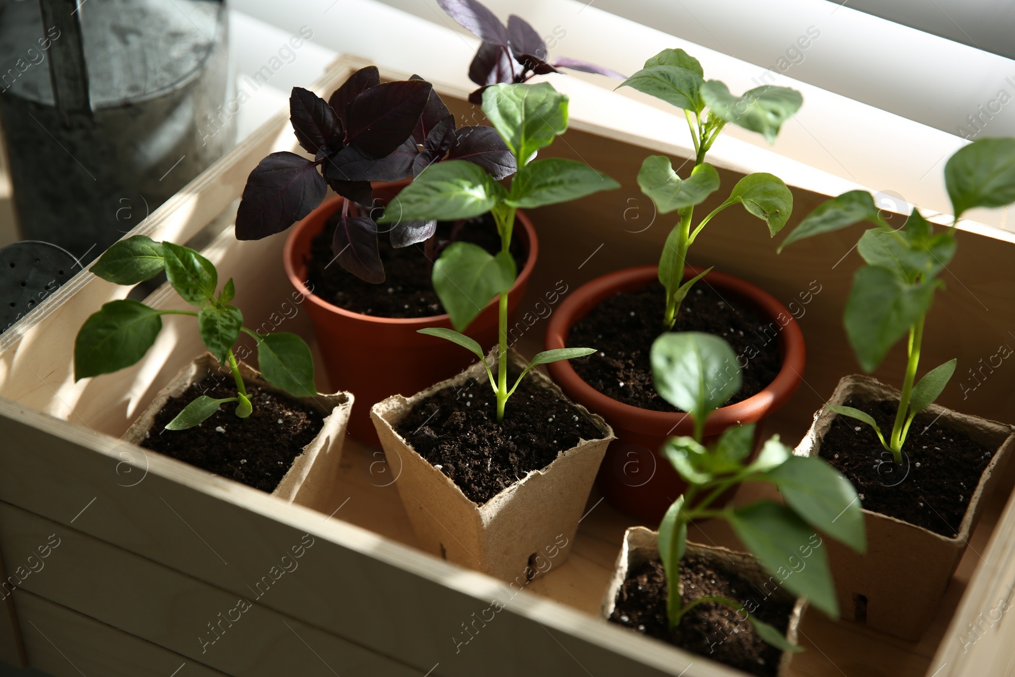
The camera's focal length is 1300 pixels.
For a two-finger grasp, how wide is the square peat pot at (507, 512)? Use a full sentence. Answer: For the square peat pot at (507, 512), the width is 4 inches.
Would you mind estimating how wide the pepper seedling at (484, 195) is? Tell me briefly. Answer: For the pepper seedling at (484, 195), the width is 3 inches.
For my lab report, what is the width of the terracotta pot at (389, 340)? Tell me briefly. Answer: Measured across, the terracotta pot at (389, 340) comes to 5 inches.
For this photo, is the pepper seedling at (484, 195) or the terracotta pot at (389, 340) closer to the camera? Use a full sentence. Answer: Weighing the pepper seedling at (484, 195) against the terracotta pot at (389, 340) for camera distance, the nearer is the pepper seedling.
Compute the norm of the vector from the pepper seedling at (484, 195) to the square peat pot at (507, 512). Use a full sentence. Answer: In the real scene, the pepper seedling at (484, 195) and the square peat pot at (507, 512) are separated by 6 inches, point to point.
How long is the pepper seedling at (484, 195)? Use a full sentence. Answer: At its longest, the pepper seedling at (484, 195) measures roughly 5 inches.
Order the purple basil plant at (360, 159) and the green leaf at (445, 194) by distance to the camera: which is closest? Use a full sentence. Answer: Depth-wise, of the purple basil plant at (360, 159) and the green leaf at (445, 194), the nearer is the green leaf.
